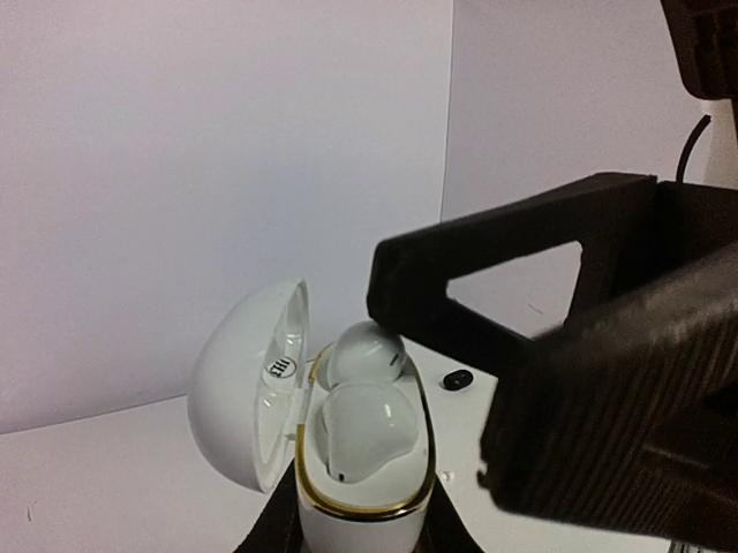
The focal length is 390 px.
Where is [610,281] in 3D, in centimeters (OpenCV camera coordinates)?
(6.8, 0.3, 9.1)

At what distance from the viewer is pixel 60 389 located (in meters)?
0.476

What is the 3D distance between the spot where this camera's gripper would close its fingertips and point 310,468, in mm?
33

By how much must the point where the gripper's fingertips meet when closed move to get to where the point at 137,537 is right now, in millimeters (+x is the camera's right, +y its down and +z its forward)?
(-242, 242, 221)

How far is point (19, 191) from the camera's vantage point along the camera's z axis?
38.8 centimetres

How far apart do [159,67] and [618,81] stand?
851 millimetres

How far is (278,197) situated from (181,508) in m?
0.519

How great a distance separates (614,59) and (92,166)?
0.969m

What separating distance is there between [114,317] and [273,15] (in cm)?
56.7

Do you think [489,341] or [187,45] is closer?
[489,341]

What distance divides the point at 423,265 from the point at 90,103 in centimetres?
57.2

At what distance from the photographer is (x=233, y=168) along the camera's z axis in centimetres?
61.1

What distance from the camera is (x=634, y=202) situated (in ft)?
0.282

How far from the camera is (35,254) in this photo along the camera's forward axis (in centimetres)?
42.2

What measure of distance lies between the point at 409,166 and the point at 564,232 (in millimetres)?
847

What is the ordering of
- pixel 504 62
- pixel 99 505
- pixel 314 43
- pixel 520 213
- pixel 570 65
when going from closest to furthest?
pixel 520 213, pixel 99 505, pixel 314 43, pixel 570 65, pixel 504 62

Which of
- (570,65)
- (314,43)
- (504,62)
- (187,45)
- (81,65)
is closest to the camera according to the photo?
(81,65)

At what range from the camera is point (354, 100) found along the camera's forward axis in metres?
0.740

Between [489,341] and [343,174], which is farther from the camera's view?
[343,174]

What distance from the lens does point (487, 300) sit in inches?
36.94

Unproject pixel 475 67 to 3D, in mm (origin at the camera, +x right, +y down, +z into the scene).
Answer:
(296, -511, 872)

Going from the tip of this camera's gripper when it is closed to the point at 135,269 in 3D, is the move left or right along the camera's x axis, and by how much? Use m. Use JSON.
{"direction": "left", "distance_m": 0.340}

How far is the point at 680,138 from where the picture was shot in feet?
1.813

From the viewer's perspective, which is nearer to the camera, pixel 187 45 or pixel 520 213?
pixel 520 213

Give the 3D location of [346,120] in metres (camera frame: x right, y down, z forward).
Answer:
(-0.023, -0.296, 0.740)

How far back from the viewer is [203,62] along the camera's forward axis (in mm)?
524

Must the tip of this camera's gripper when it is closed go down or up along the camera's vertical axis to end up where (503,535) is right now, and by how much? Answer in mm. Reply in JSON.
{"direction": "down", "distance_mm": 255}
